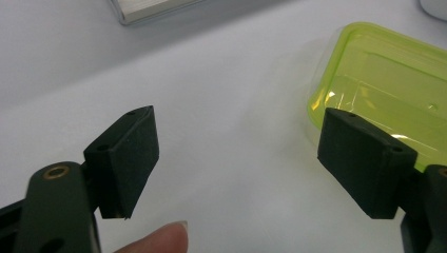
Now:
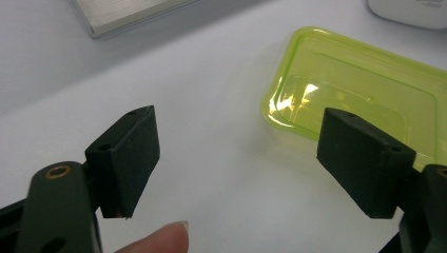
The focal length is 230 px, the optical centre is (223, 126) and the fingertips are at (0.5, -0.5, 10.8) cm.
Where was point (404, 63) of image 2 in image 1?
out of view
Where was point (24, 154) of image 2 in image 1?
[48, 142]
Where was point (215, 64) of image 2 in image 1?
[250, 59]
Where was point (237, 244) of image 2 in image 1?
out of view
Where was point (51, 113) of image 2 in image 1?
[76, 101]
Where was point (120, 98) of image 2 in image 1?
[147, 89]
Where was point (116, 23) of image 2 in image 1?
[148, 10]
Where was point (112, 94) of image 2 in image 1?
[139, 84]
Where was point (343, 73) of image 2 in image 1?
[396, 75]
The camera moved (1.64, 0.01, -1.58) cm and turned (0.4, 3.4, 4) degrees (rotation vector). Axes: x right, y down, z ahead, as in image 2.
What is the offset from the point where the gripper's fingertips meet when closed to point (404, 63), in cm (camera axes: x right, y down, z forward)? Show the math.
Same point in image 1: out of view, so can't triangulate
Estimated depth ~ 19.7 cm
Right of the camera ~ 15.7 cm
Down from the camera ~ -5.5 cm
From the fingertips = (right, down, depth) - fingertips = (15.7, -5.5, 19.7) - (0.5, -0.5, 10.8) = (15.2, -5.0, 8.9) cm
If I closed now, would that point be between the fingertips? no
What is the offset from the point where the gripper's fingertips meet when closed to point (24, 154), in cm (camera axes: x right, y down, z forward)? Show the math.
Same point in image 1: (48, 142)
Lens distortion: small
With the camera's turn undone = (48, 142) rotated by (-0.4, -3.4, -4) degrees = (27, 158)
Shift in y = 158 - 154 = 4 px, too small to triangulate
Estimated depth ~ 18.5 cm
Right of the camera ~ -16.2 cm
Down from the camera ~ 2.3 cm
From the fingertips = (right, down, depth) - fingertips = (-16.2, 2.3, 18.5) - (0.5, -0.5, 10.8) = (-16.7, 2.8, 7.7) cm
If I closed now, would that point be between the fingertips? no
